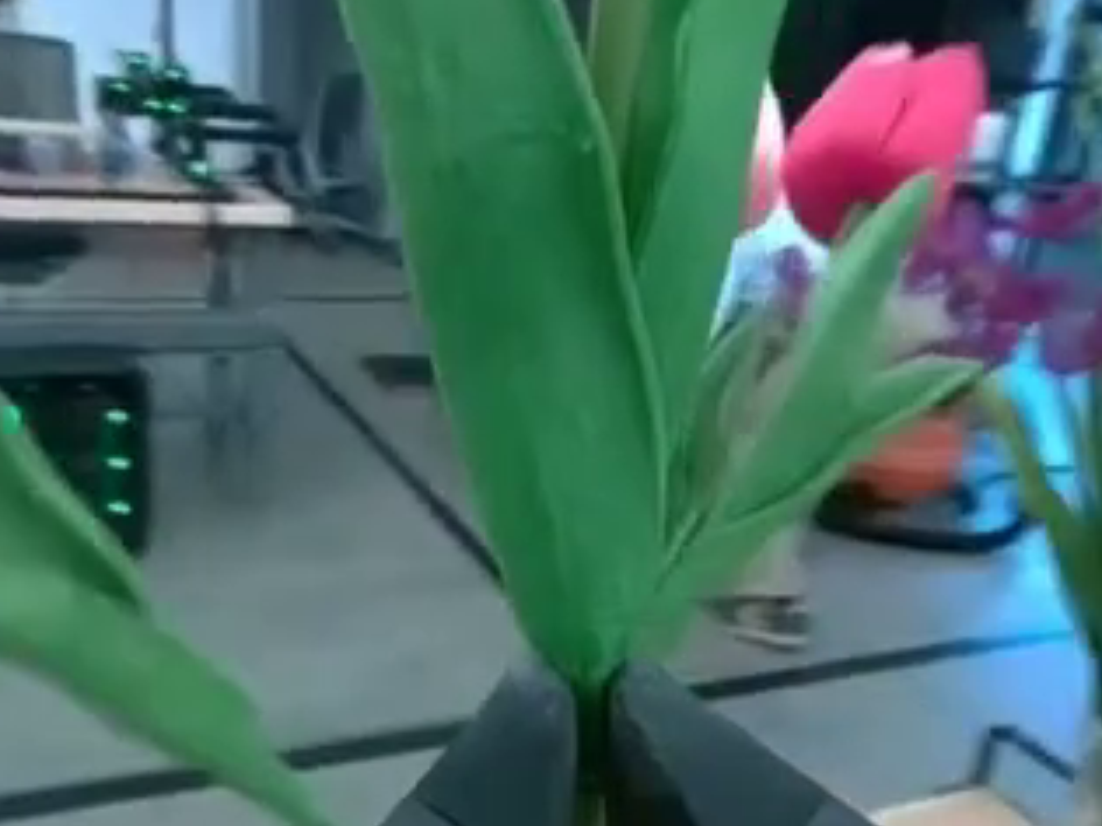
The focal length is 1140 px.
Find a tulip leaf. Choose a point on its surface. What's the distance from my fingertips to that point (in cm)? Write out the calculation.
Where the fingertips would meet: at (599, 714), depth ≈ 11.0 cm
Tulip leaf: at (498, 148), depth ≈ 9.8 cm
Forward = object depth − fingertip depth = 9.8 − 11.0 = -1.2 cm
Right of the fingertips ≈ -1.0 cm
Down from the fingertips ≈ -5.1 cm
Total distance = √(forward² + right² + down²) = √((-1.2)² + (-1.0)² + (-5.1)²) = 5.3 cm
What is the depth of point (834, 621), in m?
2.976
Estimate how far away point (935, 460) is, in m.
3.627
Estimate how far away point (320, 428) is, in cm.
386.8
